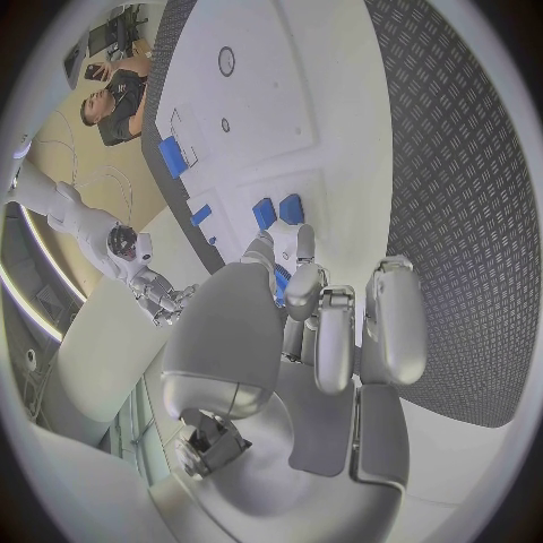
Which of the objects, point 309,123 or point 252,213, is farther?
point 252,213

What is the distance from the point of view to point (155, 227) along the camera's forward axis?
1.18 metres

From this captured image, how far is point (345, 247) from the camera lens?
0.13 m

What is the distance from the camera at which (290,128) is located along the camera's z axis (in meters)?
0.09

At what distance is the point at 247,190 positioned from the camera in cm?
16.6

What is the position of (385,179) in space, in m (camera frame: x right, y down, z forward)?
(0.071, -0.049, 0.077)

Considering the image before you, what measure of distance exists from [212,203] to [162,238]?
4.627 feet

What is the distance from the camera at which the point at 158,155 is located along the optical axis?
12.94 inches

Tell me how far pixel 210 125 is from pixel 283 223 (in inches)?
4.95

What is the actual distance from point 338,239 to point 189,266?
5.415 ft

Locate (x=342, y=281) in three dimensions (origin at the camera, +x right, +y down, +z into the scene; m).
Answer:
(0.074, 0.006, 0.158)

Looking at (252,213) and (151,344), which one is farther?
(151,344)

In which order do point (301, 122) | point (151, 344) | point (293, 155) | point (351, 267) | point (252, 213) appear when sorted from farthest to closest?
point (151, 344) → point (252, 213) → point (351, 267) → point (293, 155) → point (301, 122)

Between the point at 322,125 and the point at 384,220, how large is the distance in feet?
0.22

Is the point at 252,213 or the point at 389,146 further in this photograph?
the point at 252,213

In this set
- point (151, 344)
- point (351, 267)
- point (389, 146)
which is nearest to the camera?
point (389, 146)

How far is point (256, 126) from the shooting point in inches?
4.12

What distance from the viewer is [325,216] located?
0.400 ft

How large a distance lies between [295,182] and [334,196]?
0.109ft

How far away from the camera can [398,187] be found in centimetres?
7.7

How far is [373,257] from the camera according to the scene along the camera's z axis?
114mm

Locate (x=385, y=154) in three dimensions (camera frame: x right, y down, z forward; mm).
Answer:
(67, -58, 68)

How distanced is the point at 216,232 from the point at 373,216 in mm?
276
